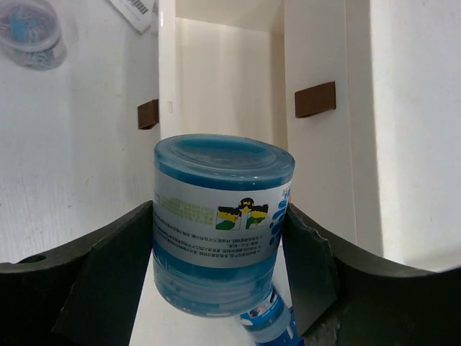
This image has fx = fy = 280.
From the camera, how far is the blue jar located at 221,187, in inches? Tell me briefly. Along the camera's viewing axis, the blue jar located at 221,187 is 4.0 in out.
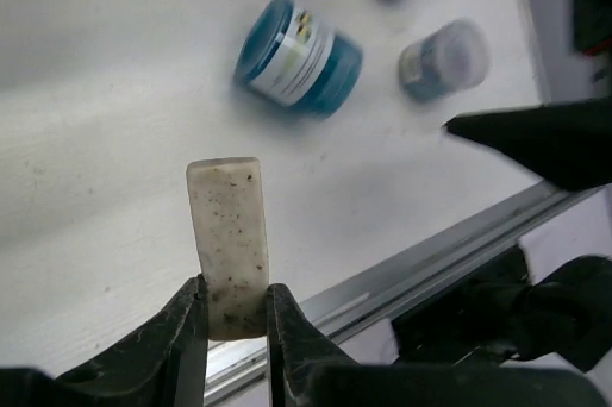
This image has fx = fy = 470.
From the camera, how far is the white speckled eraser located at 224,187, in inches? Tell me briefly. Along the camera's viewing axis, the white speckled eraser located at 224,187 is 5.2 in out.
